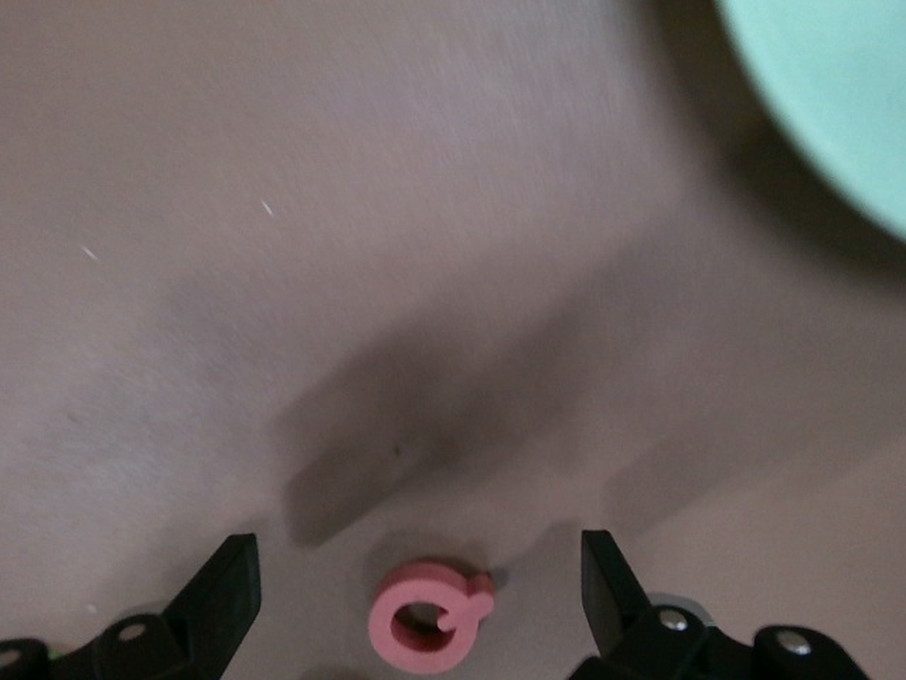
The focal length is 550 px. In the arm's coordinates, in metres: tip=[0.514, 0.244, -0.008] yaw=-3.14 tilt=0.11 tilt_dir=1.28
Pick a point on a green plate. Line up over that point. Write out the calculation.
Green plate: at (826, 60)
Going straight down, the gripper lands at: (420, 541)
Error right in the image ≈ 0.099 m
Error up in the image ≈ 0.130 m
Image right, in the arm's axes = (cos(yaw), sin(yaw)) = (cos(-3.14), sin(-3.14)) = (-1.000, -0.002)
Image up, in the arm's axes = (-sin(yaw), cos(yaw)) = (0.002, -1.000)
Move = error right × image right + error up × image up = 0.099 × (-1.000, -0.002) + 0.130 × (0.002, -1.000) = (-0.099, -0.130) m
Goal = tip + move = (0.514, 0.244) + (-0.099, -0.130) = (0.415, 0.114) m
Length of the move = √((-0.099)² + (-0.130)²) = 0.163 m
Already lined up (within 0.02 m)? 0.163 ≥ 0.02, so no
